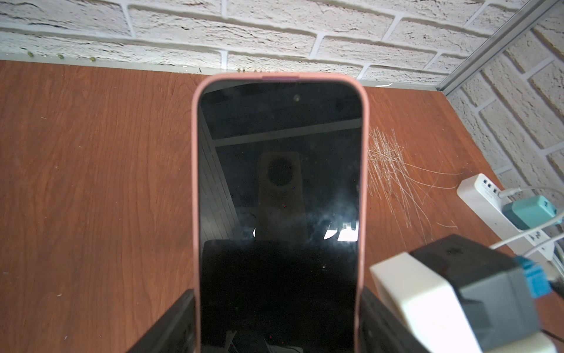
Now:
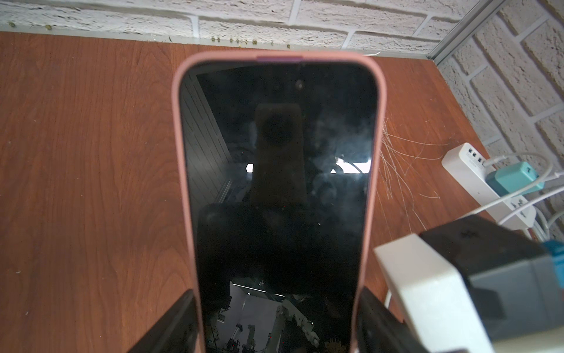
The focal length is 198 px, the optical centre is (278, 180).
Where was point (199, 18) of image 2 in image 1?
[228, 52]
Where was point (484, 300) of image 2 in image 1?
moved
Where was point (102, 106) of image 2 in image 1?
[139, 133]
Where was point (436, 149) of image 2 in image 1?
[451, 179]
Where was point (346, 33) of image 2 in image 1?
[361, 67]
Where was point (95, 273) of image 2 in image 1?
[130, 298]
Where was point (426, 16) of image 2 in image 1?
[436, 53]
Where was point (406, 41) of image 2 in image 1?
[417, 74]
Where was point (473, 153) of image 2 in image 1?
[488, 184]
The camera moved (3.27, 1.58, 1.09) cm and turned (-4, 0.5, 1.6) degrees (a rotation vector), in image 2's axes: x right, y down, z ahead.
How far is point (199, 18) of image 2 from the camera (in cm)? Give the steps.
Same point in image 1: (228, 52)
Lens distortion: small, but non-square pixels can throw off triangulation
Depth ~ 32.2 cm
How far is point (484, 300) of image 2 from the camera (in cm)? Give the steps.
Same point in image 1: it moved, so can't triangulate
Depth ~ 6.6 cm
